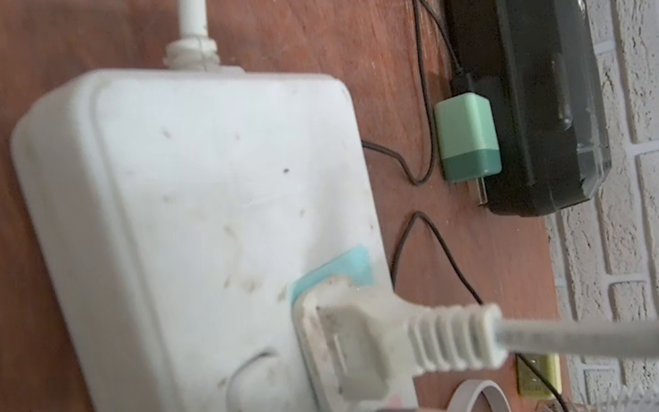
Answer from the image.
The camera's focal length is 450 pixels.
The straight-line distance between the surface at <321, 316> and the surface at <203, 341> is one inch.
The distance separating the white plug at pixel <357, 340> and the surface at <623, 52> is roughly twenty-three inches.
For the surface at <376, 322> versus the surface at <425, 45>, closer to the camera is the surface at <376, 322>.
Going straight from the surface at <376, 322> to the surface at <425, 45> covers eight inches.
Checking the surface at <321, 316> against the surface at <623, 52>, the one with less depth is the surface at <321, 316>.
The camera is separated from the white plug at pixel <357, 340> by four inches.
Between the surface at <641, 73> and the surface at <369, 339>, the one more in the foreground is the surface at <369, 339>.
